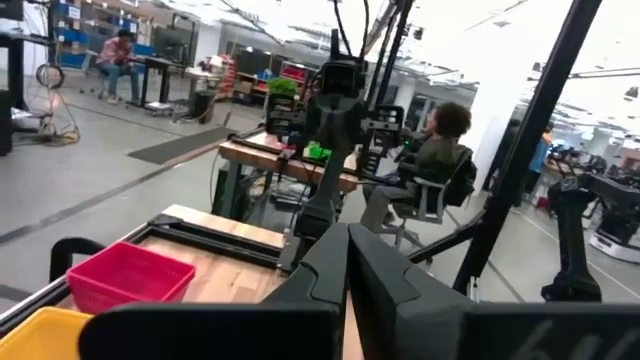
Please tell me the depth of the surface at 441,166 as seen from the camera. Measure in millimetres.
2795 millimetres
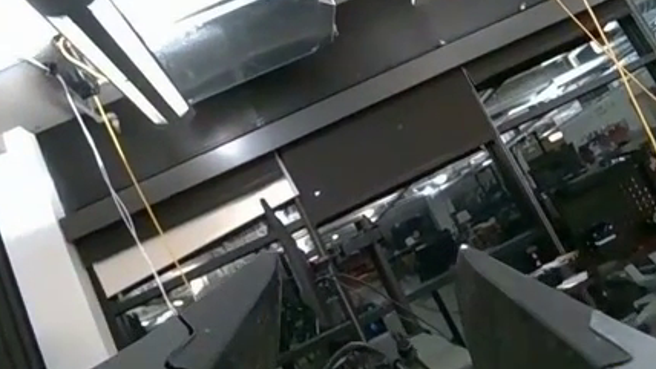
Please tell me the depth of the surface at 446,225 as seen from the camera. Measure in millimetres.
3874 millimetres
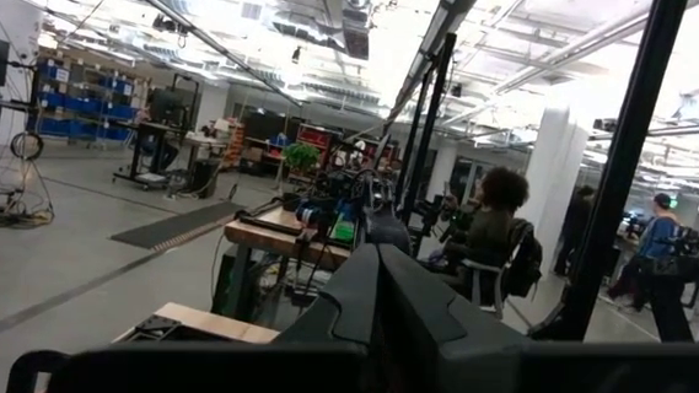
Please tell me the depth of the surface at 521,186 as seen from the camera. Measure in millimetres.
2812 millimetres
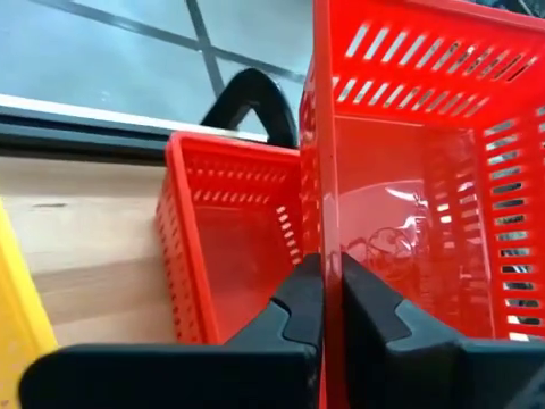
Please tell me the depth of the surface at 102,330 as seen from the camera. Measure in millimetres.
196 millimetres
